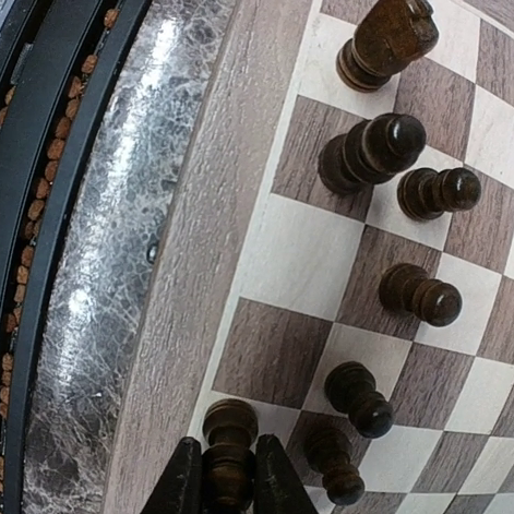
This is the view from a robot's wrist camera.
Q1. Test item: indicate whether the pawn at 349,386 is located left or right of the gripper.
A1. right

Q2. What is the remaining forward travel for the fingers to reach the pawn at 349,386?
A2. 14 mm

